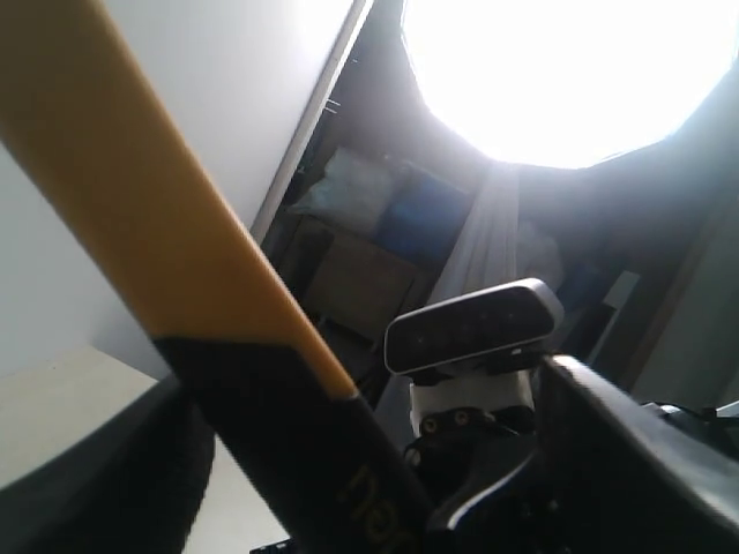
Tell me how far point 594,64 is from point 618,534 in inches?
56.27

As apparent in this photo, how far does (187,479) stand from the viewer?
0.341 ft

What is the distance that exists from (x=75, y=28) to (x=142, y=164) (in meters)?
0.02

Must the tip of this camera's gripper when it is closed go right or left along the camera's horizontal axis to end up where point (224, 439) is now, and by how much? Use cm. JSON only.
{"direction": "left", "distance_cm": 2.7}

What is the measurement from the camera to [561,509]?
0.11m

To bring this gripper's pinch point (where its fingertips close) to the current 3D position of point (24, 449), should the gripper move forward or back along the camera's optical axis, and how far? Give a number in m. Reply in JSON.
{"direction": "forward", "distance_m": 0.484}

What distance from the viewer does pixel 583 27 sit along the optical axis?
127.9 centimetres

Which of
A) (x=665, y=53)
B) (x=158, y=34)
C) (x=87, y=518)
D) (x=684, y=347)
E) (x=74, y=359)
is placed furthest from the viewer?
(x=684, y=347)

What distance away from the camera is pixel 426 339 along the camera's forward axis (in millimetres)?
233

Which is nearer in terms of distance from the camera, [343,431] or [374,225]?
[343,431]

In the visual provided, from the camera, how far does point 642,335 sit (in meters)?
3.30

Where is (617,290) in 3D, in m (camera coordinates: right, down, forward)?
(1.447, 0.227, 3.319)

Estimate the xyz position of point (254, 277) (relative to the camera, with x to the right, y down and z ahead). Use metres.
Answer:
(-0.020, 0.005, 0.101)

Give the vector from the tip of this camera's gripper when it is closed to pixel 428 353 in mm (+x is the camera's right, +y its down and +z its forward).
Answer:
(23, 10, 112)

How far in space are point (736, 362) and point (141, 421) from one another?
3.62m

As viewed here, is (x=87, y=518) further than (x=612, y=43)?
No

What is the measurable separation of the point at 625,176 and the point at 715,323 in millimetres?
940

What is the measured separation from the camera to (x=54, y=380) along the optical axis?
0.75 m

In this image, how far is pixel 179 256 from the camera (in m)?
0.10

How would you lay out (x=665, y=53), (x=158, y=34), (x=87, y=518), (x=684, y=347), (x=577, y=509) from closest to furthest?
(x=87, y=518)
(x=577, y=509)
(x=158, y=34)
(x=665, y=53)
(x=684, y=347)

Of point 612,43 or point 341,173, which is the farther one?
point 341,173

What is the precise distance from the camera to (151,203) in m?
0.09

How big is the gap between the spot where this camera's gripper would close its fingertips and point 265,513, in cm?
63.4

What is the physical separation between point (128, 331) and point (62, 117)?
39.47 inches

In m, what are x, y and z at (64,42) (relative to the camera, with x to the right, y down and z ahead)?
(-0.047, -0.032, 0.088)

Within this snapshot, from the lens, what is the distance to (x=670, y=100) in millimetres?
1392

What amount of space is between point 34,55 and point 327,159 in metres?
3.40
